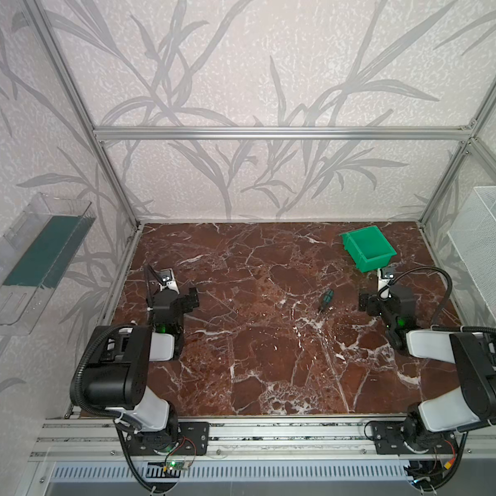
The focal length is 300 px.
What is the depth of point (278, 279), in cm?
106.5
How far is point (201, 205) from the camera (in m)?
1.221
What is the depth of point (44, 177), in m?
0.793
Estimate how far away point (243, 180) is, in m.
1.134
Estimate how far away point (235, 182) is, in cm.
113.8
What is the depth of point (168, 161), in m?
1.064
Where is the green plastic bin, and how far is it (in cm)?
(368, 248), 105.2 cm
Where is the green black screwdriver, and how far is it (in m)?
(329, 296), 0.997 m
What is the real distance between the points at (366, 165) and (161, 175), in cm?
74.0
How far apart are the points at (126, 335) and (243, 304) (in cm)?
49.5
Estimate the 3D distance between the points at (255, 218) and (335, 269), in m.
0.397
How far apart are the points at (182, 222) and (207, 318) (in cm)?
45.8
